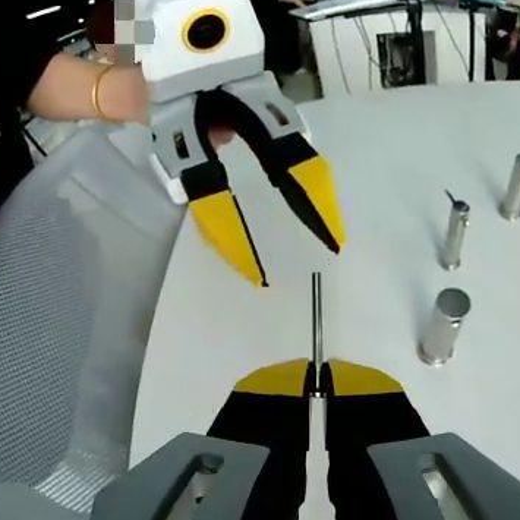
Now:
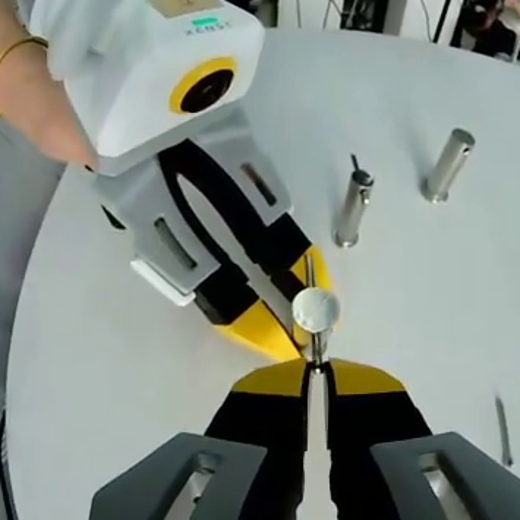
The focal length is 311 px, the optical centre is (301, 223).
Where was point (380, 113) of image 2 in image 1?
[451, 156]
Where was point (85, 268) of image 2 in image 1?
[220, 321]
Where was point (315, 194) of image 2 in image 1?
[417, 232]
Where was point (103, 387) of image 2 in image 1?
hidden
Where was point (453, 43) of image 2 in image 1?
[488, 76]
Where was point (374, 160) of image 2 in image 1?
[457, 196]
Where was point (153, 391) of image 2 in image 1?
hidden
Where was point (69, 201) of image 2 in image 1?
[190, 266]
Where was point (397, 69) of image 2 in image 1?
[453, 114]
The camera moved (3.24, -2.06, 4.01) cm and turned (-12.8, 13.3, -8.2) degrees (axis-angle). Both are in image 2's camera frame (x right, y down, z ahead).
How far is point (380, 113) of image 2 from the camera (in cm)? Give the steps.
In image 1: (451, 156)
Lens distortion: too large to triangulate
Depth by eye ~ 31.3 cm
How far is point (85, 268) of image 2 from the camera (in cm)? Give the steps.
In image 1: (220, 321)
Lens distortion: too large to triangulate
Depth by eye ~ 19.1 cm
